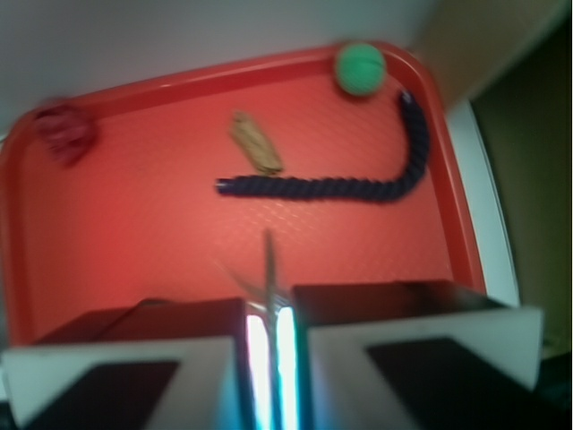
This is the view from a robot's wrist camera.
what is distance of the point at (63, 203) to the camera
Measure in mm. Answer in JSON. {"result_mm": 263}
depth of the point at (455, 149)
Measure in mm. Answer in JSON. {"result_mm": 259}
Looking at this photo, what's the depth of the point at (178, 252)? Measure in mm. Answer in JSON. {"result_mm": 254}
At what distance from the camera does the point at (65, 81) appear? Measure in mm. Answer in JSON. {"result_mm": 250}
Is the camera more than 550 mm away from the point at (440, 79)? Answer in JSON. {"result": false}
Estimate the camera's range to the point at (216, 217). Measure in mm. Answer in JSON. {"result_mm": 257}
